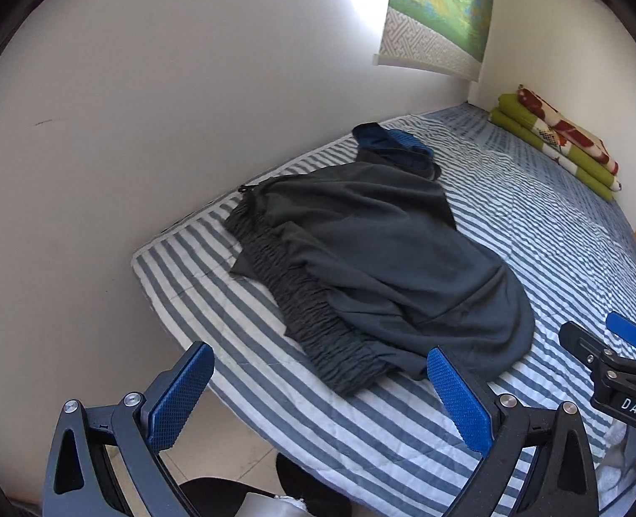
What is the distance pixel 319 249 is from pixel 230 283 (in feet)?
0.353

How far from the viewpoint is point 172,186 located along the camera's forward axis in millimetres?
327

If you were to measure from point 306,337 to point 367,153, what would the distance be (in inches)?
14.65

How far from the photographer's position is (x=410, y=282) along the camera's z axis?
23.5cm

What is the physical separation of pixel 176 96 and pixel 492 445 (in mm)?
421

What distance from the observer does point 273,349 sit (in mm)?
222

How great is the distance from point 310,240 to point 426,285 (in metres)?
0.124

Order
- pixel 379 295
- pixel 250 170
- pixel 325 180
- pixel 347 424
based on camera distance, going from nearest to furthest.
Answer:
pixel 347 424 < pixel 379 295 < pixel 325 180 < pixel 250 170

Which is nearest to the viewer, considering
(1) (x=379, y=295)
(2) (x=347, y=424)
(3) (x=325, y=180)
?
(2) (x=347, y=424)

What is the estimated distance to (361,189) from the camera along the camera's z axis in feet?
0.959

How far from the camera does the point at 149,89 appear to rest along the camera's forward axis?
0.738ft

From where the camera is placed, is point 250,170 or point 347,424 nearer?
point 347,424

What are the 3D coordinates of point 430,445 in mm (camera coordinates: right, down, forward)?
(93, 155, 158)

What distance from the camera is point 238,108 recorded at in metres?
0.349

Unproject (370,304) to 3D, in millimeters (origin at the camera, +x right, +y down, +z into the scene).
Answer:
(47, 42, 228)

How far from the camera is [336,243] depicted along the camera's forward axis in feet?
0.867

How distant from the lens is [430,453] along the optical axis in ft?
0.502

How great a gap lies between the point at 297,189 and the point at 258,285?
0.408 ft

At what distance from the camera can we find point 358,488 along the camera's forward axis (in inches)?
5.35

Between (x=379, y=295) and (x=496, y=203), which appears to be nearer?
(x=379, y=295)

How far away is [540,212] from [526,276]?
0.296 m

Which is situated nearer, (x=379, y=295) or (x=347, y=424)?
(x=347, y=424)

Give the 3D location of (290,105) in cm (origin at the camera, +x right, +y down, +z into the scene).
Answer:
(-5.2, -28.8, 42.3)
